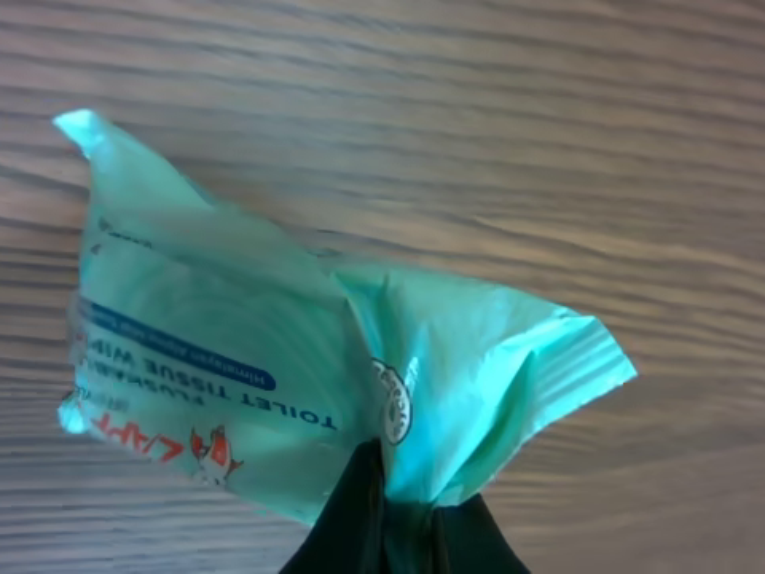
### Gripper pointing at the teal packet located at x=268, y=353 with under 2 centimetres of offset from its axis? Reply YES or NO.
NO

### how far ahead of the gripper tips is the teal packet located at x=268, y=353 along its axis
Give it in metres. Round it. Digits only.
0.04

